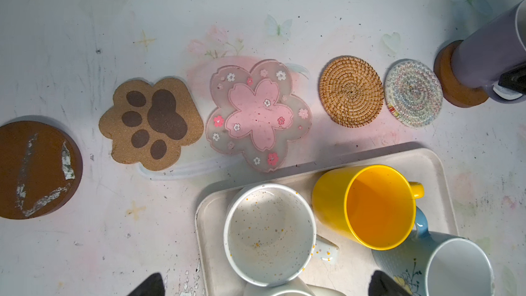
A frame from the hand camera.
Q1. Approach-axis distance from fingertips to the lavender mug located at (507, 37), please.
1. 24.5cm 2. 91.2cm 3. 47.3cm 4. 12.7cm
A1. 1

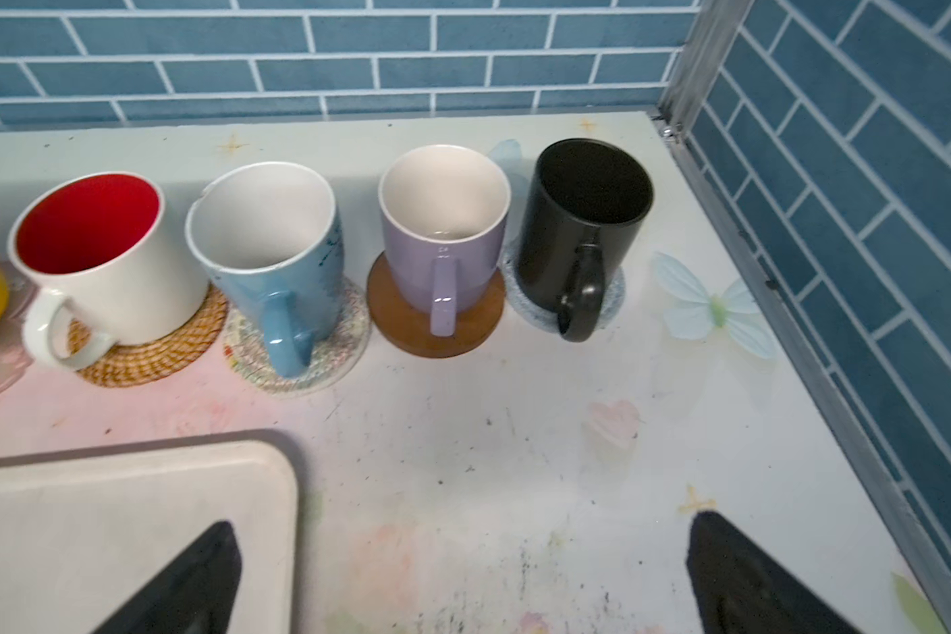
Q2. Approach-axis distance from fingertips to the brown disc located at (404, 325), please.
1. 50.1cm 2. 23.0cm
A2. 2

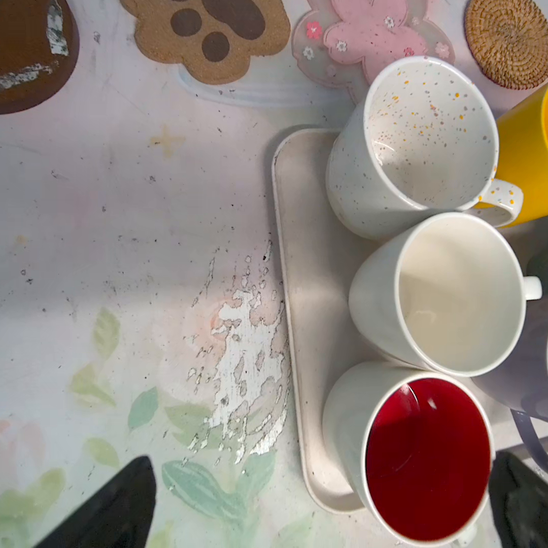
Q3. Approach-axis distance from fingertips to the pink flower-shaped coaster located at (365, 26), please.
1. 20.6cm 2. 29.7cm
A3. 2

